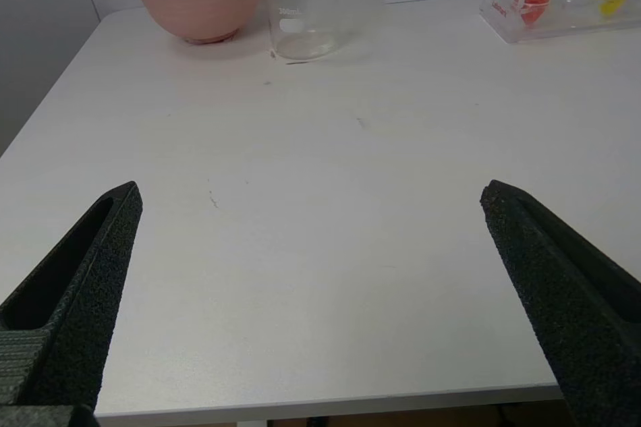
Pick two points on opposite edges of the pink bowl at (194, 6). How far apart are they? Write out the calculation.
Real size ≈ 12.1 cm
Edges: (146, 6), (256, 6)
Size in the image = 256 - 146 = 110 px
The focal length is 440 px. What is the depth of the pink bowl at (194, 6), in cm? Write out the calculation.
Depth = focal length · real size / size in the image = 440 · 12.1 / 110 = 48.4 cm
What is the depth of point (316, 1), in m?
0.496
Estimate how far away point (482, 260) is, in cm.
25.4
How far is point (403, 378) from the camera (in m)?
0.211
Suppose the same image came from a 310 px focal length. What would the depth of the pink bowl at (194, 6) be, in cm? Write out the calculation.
Depth = focal length · real size / size in the image = 310 · 12.1 / 110 = 34.1 cm
